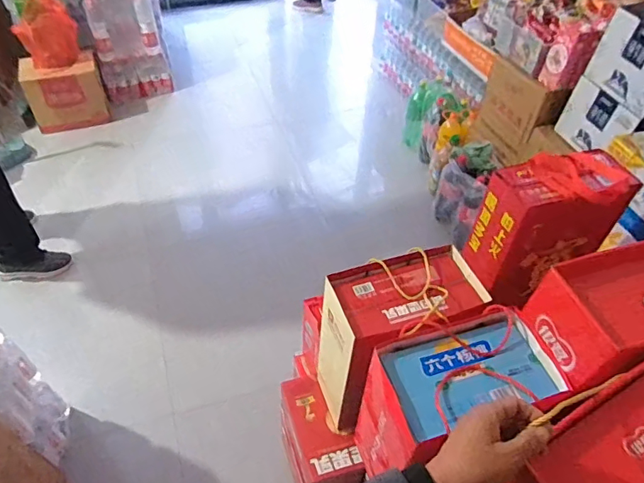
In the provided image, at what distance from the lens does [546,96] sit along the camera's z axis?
1.898 metres

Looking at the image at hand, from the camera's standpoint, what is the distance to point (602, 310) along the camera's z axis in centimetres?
62.9

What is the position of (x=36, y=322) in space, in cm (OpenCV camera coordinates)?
(-117.1, 33.9, 186.8)

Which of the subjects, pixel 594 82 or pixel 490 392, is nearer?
pixel 490 392

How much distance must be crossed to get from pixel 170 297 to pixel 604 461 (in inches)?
64.53

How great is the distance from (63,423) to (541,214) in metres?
1.490

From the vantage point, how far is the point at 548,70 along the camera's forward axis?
1850 millimetres

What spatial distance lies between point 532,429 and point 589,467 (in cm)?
11.0

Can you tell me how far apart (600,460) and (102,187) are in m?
2.559

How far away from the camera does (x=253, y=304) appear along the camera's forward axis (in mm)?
1903

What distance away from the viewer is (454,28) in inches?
95.29

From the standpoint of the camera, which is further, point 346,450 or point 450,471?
point 346,450

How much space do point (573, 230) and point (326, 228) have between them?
1113 mm

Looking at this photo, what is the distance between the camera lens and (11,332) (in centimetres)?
182.8

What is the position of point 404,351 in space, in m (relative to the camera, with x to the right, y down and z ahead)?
(0.115, 0.158, 0.662)

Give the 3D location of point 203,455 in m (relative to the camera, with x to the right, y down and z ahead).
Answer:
(-0.382, 0.688, 1.430)

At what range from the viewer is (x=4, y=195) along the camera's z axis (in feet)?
5.774

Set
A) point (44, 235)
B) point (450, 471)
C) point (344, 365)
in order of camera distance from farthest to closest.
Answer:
point (44, 235)
point (344, 365)
point (450, 471)

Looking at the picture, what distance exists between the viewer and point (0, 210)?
5.817ft

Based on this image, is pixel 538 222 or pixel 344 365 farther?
pixel 538 222

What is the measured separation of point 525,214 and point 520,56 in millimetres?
1202

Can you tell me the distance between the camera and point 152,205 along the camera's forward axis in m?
2.332

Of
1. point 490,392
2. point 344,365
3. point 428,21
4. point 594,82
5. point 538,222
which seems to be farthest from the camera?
point 428,21
